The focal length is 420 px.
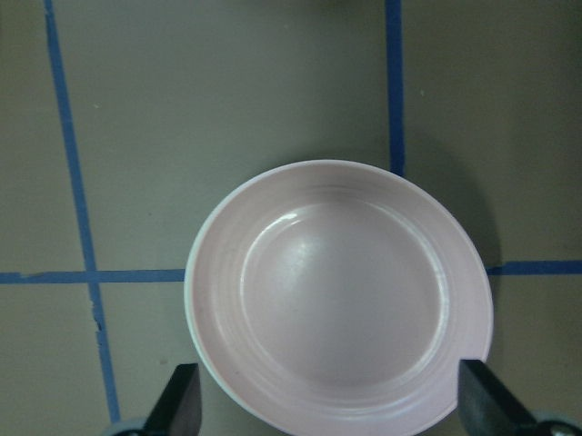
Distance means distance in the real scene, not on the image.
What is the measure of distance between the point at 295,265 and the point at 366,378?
3.96 inches

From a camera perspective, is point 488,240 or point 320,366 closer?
point 488,240

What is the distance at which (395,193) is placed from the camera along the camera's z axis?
0.890ft

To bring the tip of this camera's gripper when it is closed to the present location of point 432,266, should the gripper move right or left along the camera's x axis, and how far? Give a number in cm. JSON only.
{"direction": "right", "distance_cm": 8.3}

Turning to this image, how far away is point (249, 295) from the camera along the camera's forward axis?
0.31 m

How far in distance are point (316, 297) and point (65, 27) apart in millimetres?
268

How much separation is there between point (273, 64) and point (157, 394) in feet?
0.91

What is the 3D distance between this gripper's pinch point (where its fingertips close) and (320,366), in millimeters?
168

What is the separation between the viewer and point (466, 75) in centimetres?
27.5

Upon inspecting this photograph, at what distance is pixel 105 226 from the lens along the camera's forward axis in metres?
0.33

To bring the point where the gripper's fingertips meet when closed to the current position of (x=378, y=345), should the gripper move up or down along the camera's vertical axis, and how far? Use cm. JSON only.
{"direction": "down", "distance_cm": 3.5}

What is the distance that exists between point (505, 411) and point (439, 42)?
0.770ft

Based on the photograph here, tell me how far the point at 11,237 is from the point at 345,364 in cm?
28.5

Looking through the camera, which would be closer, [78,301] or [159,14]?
[159,14]

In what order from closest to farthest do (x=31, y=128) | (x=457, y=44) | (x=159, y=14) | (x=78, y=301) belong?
(x=457, y=44) < (x=159, y=14) < (x=31, y=128) < (x=78, y=301)

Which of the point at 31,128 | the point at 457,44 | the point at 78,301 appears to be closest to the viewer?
the point at 457,44

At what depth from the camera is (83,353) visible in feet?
1.16

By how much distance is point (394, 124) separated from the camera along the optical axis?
0.29 metres

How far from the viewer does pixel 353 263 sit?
0.988ft

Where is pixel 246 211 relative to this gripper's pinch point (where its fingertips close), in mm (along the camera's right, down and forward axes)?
(-44, -63, 129)

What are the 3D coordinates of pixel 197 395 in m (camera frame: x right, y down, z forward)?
(-0.033, 0.060, 0.144)

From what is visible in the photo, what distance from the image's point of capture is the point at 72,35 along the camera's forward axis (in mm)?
304

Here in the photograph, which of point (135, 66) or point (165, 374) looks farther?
point (165, 374)

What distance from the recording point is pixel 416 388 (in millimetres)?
302

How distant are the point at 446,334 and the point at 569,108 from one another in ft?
0.56

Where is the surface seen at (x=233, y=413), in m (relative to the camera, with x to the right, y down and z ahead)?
(-0.049, 0.158, 0.343)

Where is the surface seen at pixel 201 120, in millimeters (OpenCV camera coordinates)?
(-66, -72, 303)
